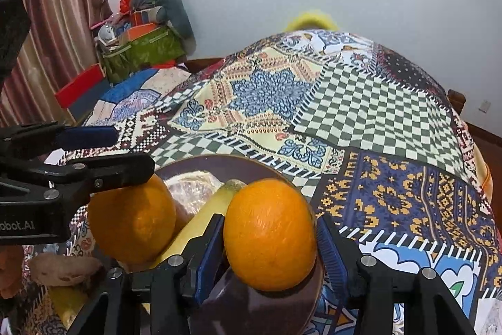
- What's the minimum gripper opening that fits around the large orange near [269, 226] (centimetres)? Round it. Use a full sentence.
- To fit around the large orange near [269, 226], the fingers should spread 5 cm.
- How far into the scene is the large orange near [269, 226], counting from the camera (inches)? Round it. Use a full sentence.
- Along the camera's viewing axis, the large orange near [269, 226] is 4 in out.
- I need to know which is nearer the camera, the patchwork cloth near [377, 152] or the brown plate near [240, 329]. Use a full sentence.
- Comparing the patchwork cloth near [377, 152] with the brown plate near [240, 329], the nearer to the camera is the brown plate.
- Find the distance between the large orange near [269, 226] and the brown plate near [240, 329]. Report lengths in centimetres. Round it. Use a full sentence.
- distance from the large orange near [269, 226] to the brown plate near [240, 329] is roughly 7 cm
